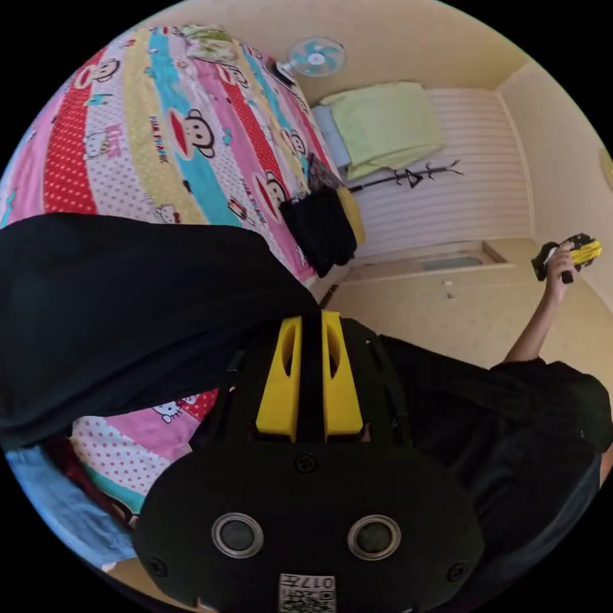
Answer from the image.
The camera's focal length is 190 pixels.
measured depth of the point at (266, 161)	23 in
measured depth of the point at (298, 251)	28 in
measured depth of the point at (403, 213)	80 in
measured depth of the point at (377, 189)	77 in
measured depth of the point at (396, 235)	89 in
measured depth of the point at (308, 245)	28 in
